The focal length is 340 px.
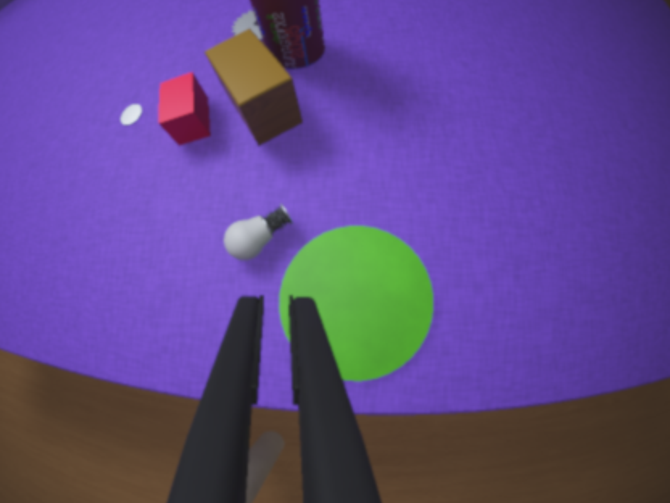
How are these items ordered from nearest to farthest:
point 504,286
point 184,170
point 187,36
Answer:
point 504,286 → point 184,170 → point 187,36

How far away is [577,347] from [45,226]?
1.597ft

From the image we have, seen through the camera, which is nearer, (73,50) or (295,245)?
(295,245)

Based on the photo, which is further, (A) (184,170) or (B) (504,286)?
(A) (184,170)

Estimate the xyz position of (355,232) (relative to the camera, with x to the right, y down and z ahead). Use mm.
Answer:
(14, -13, 232)

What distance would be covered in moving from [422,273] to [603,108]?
280 millimetres

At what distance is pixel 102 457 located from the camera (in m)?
1.001

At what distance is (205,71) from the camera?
276 mm

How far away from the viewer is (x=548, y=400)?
0.205m

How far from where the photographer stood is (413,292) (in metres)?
0.222

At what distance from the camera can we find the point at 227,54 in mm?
210

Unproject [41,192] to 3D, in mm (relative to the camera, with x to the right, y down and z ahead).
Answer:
(-305, -67, 257)

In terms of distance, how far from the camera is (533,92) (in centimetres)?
26.1

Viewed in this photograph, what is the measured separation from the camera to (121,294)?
0.231 meters

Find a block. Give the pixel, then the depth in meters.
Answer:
(184, 110), 0.222 meters

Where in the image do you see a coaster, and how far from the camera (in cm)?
(363,297), 22.2 cm

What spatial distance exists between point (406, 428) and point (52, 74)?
1280 mm

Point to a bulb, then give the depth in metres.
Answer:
(255,234), 0.214 metres

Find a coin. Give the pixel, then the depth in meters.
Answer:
[131, 115], 0.267 meters

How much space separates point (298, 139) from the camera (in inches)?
10.00

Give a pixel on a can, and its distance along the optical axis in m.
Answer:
[287, 15], 0.205 m

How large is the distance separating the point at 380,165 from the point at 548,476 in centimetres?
143.7
